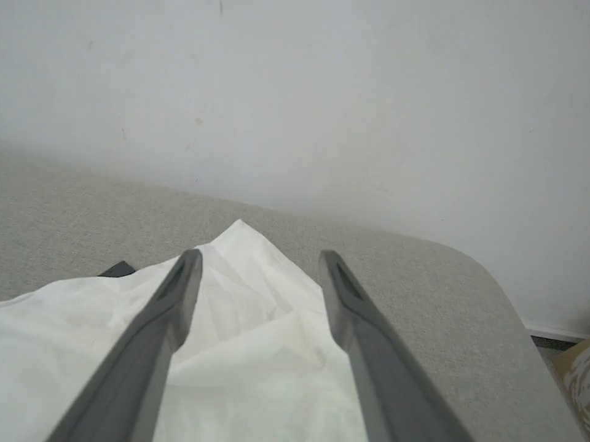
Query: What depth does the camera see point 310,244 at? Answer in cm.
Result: approximately 36.7 cm
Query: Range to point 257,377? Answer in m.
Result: approximately 0.206 m
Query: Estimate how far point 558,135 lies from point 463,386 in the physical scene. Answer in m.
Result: approximately 0.384 m
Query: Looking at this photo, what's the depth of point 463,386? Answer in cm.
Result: approximately 27.5 cm
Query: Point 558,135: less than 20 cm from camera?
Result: no
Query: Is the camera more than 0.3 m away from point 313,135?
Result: yes
